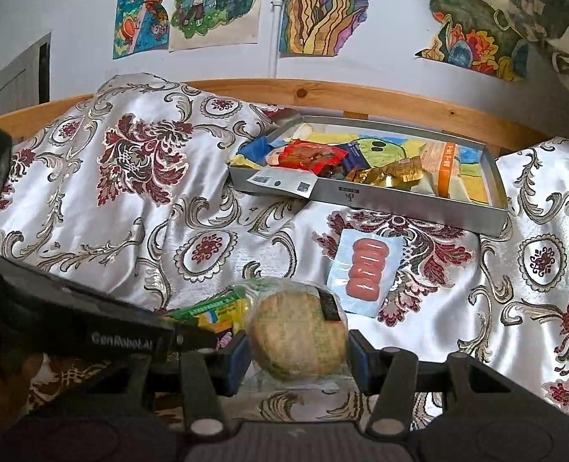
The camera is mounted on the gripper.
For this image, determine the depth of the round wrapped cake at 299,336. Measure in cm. 11.7 cm.
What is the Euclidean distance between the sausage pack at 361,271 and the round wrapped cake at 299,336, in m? 0.178 m.
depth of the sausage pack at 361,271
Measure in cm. 28.2 cm.
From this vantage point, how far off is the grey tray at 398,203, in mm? 322 mm.
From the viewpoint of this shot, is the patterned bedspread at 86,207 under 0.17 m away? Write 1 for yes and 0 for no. 0
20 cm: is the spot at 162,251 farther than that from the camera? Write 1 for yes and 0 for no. 1
